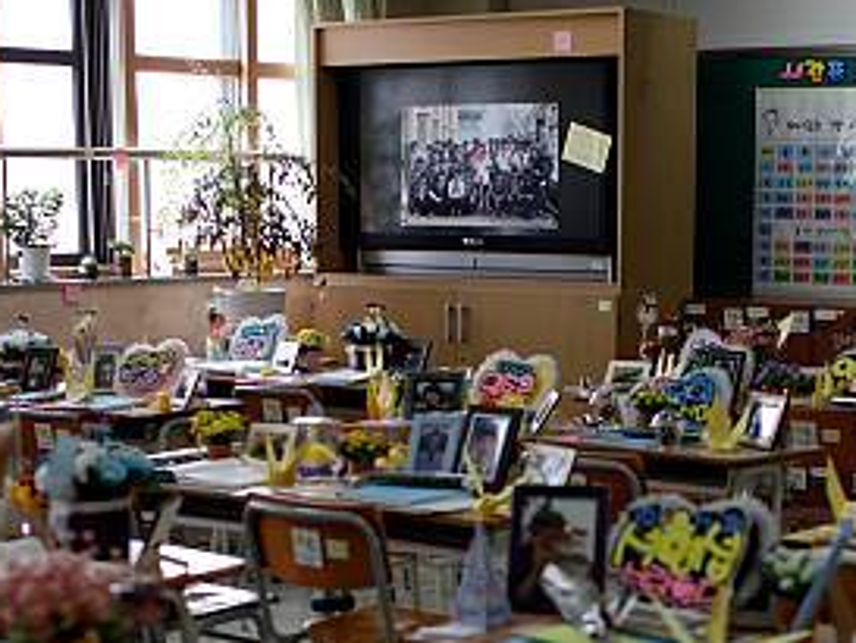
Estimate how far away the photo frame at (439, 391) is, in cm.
702.0
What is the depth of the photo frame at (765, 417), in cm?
712.9
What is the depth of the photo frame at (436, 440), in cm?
592.2
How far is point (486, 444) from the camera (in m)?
5.809
